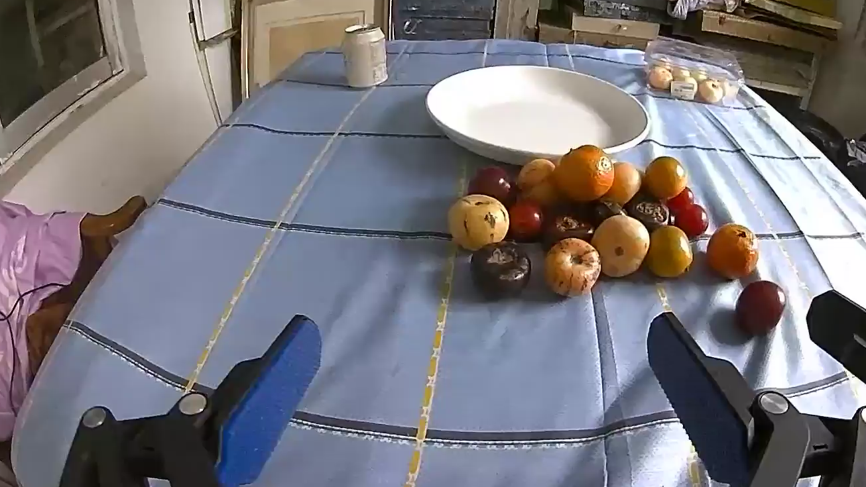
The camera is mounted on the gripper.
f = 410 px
To drag a cursor across this photo from the dark purple fruit at (500,267) to the red apple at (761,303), which way would you move the mouse, right or left?
(1) right
(2) left
=> (1)
Suppose the dark purple fruit at (500,267) is centered in the frame; which way should the camera turn to center the red apple instead, right or left?
(1) left
(2) right
=> (2)
